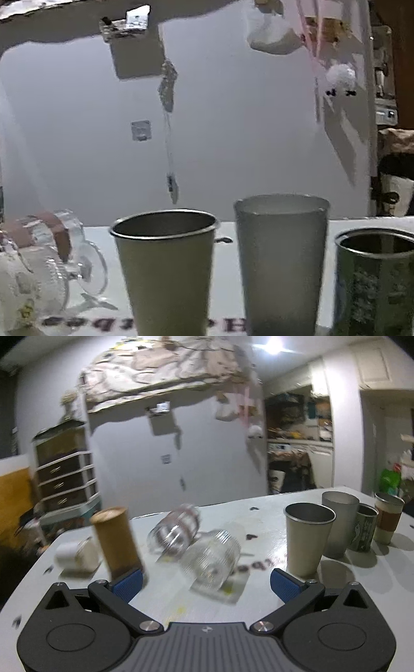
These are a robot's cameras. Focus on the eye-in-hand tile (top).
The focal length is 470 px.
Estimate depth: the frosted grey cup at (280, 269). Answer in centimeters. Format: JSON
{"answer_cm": 32.9}
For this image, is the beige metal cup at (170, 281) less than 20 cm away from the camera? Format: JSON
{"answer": false}
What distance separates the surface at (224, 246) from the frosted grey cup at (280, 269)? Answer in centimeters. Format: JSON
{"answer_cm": 29.2}
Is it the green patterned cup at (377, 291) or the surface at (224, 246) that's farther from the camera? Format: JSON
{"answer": "surface at (224, 246)"}
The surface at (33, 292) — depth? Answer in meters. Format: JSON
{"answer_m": 0.371}
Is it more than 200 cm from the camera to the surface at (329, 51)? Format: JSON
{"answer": false}
